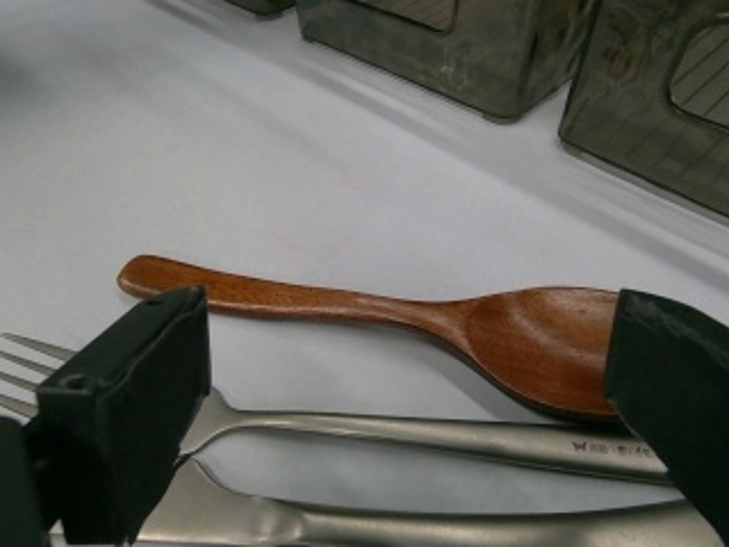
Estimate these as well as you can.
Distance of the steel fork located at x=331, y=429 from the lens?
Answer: roughly 0.132 metres
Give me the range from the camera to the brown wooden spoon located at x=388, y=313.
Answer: roughly 0.147 metres
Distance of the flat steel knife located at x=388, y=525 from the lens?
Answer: roughly 0.114 metres
